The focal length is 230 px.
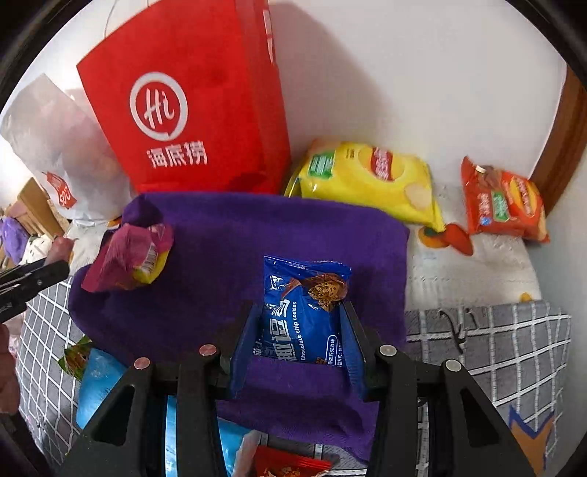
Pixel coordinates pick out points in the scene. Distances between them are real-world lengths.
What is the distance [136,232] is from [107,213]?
18.4cm

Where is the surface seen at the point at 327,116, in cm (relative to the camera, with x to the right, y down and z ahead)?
(3.9, -17.5, 26.1)

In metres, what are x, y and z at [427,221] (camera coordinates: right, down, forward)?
(0.145, -0.031, 0.222)

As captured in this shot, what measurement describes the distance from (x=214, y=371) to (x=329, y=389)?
109mm

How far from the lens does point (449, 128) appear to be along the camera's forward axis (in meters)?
0.23

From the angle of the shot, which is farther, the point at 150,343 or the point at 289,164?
the point at 289,164

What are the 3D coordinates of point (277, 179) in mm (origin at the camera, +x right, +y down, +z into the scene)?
(-23, -80, 252)

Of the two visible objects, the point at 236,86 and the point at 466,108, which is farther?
the point at 466,108

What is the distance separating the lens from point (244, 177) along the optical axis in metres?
0.23

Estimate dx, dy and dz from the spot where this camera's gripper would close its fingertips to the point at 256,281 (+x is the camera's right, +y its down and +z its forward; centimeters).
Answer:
(-4.0, -0.6, 8.0)

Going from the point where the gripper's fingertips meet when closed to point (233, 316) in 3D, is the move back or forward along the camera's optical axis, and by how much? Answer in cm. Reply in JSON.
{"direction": "forward", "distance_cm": 6.0}

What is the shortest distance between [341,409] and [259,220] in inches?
7.74

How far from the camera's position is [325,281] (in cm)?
10.8

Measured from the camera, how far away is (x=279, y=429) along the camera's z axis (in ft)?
0.34

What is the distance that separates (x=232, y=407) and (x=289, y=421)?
1.51 inches

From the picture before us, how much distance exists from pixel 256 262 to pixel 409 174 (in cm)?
20.4

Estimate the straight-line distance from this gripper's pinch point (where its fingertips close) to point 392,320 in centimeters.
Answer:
6.9

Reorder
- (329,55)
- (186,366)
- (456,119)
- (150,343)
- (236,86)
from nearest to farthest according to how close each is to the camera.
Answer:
(186,366)
(236,86)
(150,343)
(329,55)
(456,119)

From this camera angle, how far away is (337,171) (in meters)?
0.24

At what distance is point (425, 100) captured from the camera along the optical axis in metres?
0.21

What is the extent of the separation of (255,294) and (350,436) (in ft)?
0.47

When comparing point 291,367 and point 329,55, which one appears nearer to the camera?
point 291,367

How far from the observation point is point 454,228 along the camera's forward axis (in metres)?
0.24

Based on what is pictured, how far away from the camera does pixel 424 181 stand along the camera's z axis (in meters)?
0.24

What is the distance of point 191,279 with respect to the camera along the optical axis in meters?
0.22

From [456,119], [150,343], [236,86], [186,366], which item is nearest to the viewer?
[186,366]

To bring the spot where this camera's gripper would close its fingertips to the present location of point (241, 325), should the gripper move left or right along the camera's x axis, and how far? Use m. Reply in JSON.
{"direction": "left", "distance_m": 0.023}
